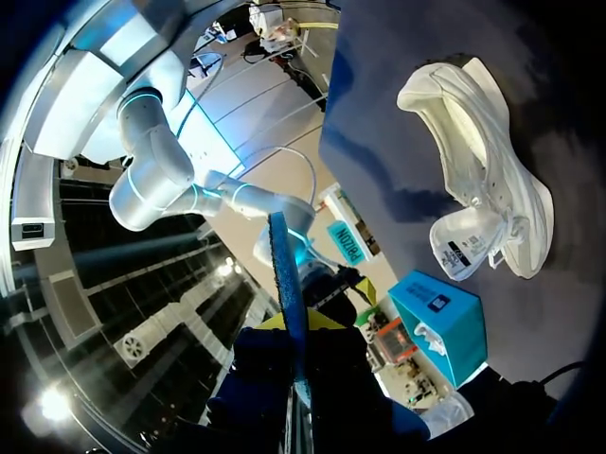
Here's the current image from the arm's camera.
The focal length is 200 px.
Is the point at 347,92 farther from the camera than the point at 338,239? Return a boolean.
false
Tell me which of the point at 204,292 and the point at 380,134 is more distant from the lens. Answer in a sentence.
The point at 204,292 is the more distant one.
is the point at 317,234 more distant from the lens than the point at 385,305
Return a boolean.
false
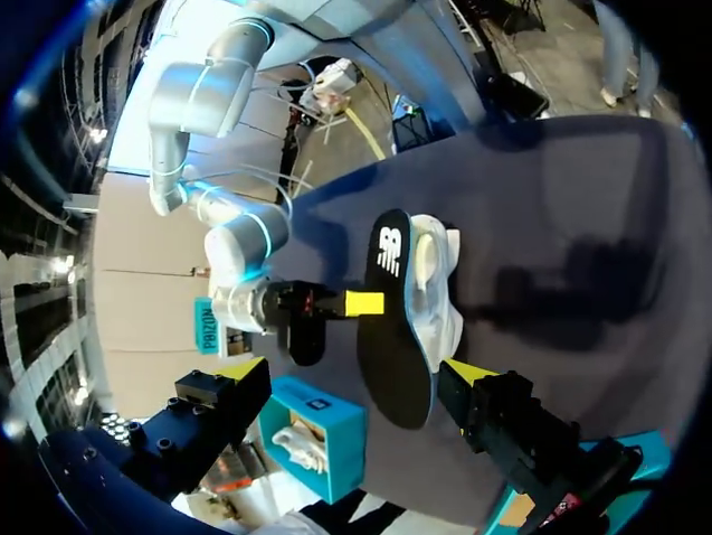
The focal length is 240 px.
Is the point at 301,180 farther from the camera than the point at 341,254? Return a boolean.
true
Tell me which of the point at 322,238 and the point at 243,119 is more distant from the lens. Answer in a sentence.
The point at 243,119 is the more distant one.
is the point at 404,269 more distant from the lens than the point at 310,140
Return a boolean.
false
